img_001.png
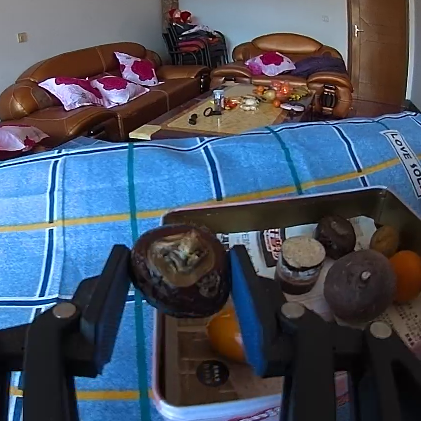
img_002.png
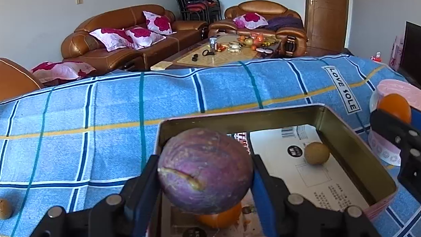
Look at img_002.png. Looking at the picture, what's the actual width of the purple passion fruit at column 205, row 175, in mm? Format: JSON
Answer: {"answer_mm": 46}
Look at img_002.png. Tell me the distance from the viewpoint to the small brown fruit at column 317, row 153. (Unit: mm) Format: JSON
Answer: {"answer_mm": 196}
